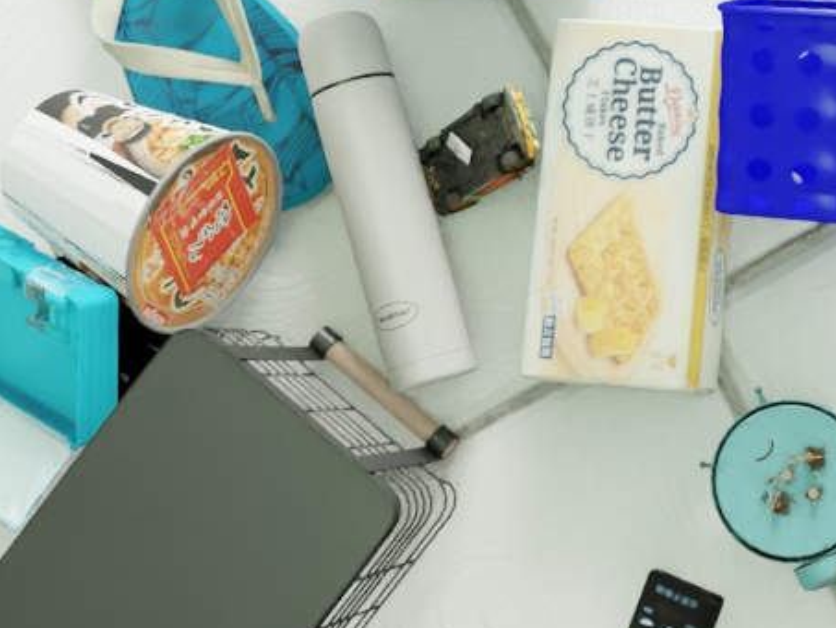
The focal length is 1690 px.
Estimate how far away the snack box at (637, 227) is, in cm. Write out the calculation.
Edges: (654, 25), (623, 387)
Physical size across the view ~ 20.8 cm
Size in the image = sqrt((654 - 623)**2 + (387 - 25)**2) = 363 px
Depth = focal length * physical size / size in the image = 1690 * 20.8 / 363 = 96.8 cm
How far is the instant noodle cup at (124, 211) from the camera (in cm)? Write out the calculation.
Edges: (36, 106), (251, 276)
Physical size across the view ~ 15.9 cm
Size in the image = sqrt((251 - 36)**2 + (276 - 106)**2) = 274 px
Depth = focal length * physical size / size in the image = 1690 * 15.9 / 274 = 98.1 cm
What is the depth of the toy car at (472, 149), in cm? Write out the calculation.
Edges: (426, 183), (531, 119)
Physical size across the view ~ 7.1 cm
Size in the image = sqrt((531 - 426)**2 + (183 - 119)**2) = 123 px
Depth = focal length * physical size / size in the image = 1690 * 7.1 / 123 = 97.6 cm
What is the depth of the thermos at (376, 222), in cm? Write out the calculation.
Edges: (330, 13), (436, 381)
Physical size across the view ~ 22.5 cm
Size in the image = sqrt((436 - 330)**2 + (381 - 13)**2) = 383 px
Depth = focal length * physical size / size in the image = 1690 * 22.5 / 383 = 99.3 cm
